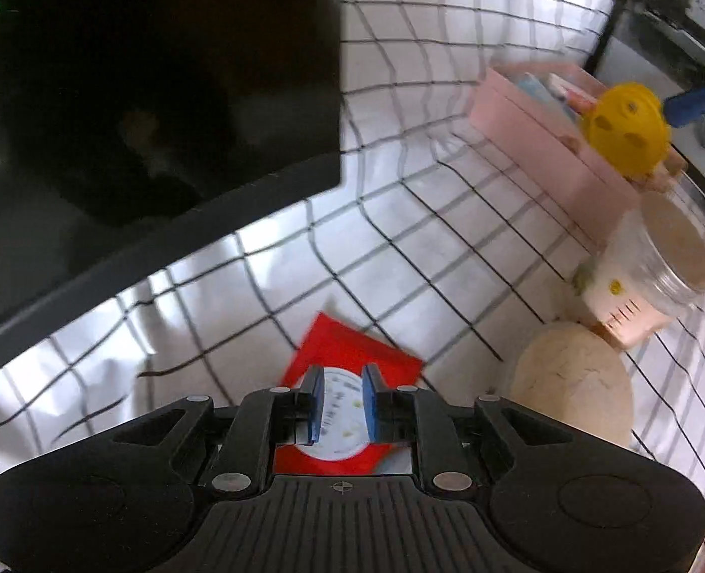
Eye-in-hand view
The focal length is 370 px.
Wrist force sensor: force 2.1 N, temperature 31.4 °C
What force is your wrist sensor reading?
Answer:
My wrist sensor is reading a force of 2.1 N.
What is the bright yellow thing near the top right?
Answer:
A ball with holes
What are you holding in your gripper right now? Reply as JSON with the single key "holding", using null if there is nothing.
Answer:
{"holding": null}
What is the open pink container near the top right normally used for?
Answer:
Storing small items
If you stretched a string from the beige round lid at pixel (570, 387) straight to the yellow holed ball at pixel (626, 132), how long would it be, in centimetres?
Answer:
27.9 cm
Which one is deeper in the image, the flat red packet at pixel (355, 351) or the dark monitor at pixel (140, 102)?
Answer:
the flat red packet
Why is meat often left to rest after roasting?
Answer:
Resting lets the juices settle back into the meat so it stays moist when cut.
